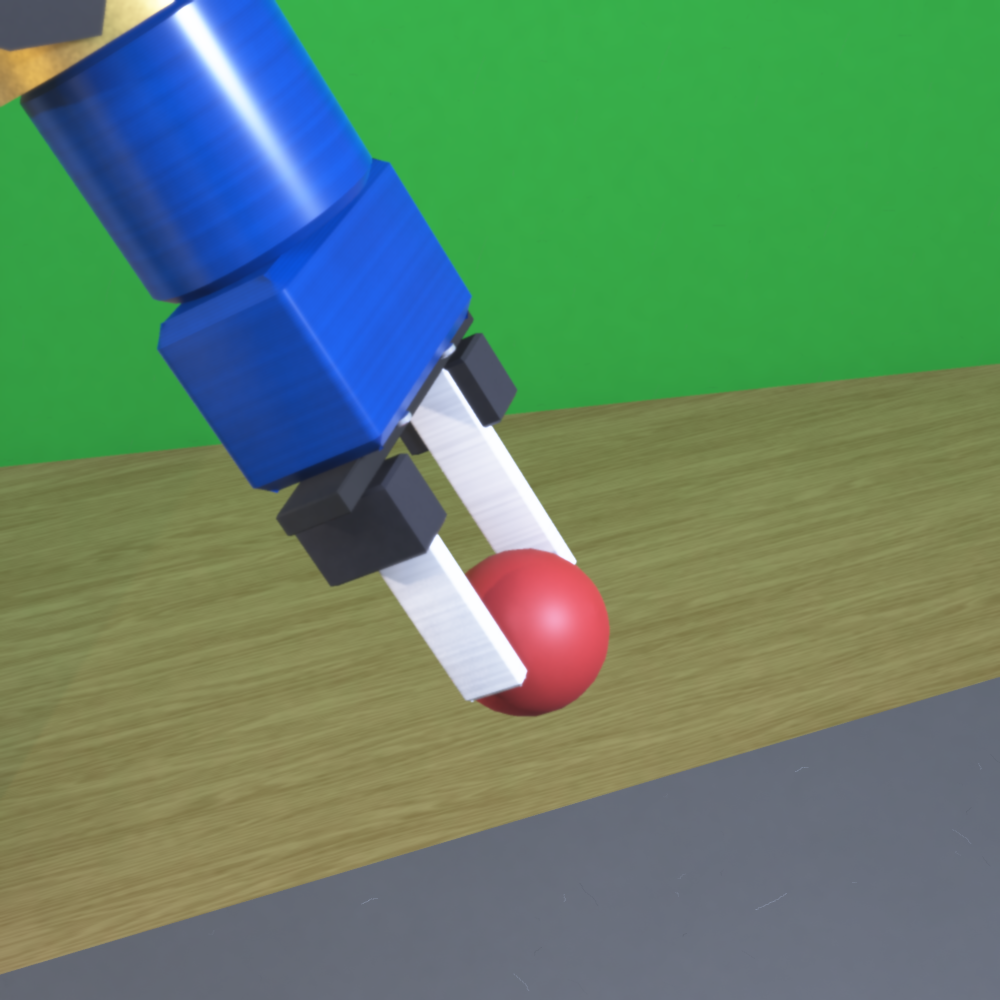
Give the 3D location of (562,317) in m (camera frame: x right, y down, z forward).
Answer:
(0.099, -0.288, 3.103)

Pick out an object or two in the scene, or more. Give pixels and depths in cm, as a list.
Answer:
- ball (543, 627): 48.0 cm

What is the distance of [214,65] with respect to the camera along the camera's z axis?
1.373ft

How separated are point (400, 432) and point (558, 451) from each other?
2.592 m

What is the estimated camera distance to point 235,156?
423 millimetres

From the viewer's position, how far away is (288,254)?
435 millimetres

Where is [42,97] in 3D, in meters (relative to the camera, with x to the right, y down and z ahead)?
(-0.098, -0.087, 0.423)

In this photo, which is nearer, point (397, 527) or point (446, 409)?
point (397, 527)

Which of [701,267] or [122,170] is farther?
[701,267]

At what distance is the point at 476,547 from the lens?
2.798m

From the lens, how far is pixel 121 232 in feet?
1.438

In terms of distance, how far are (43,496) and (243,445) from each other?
2.570 metres

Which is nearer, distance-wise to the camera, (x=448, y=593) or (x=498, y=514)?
(x=448, y=593)

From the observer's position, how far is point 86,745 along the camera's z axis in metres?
2.392

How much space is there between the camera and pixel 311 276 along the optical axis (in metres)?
0.434

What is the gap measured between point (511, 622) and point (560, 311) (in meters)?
2.638

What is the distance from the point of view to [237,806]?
2.285 meters

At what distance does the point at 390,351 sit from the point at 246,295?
0.039m
